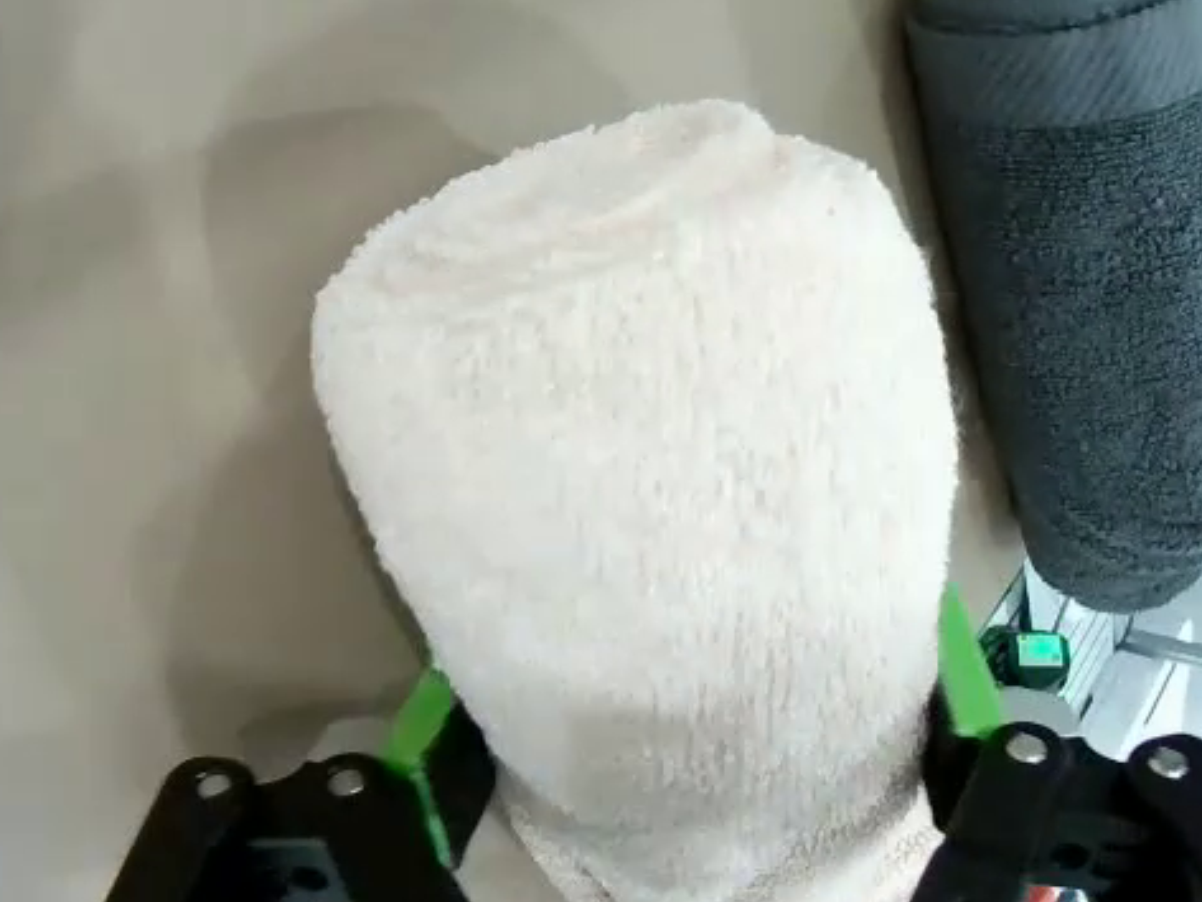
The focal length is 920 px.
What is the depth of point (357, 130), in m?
0.121
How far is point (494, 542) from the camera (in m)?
0.096
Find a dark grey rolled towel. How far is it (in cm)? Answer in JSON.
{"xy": [1088, 257], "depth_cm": 19.2}
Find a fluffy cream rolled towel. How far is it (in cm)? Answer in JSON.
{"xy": [672, 463], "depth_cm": 9.3}
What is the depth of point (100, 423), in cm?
10.0
